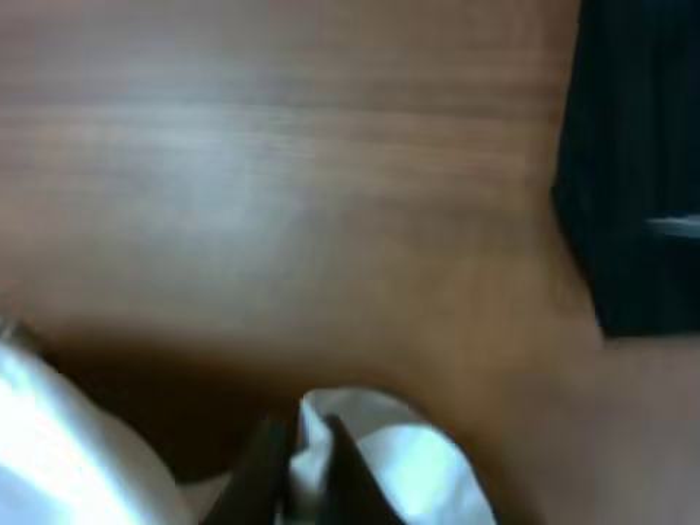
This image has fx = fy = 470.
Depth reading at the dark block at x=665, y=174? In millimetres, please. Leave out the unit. 135
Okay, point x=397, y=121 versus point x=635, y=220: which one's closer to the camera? point x=635, y=220
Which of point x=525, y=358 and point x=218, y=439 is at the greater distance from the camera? point x=218, y=439
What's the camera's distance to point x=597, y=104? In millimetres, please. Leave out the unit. 154
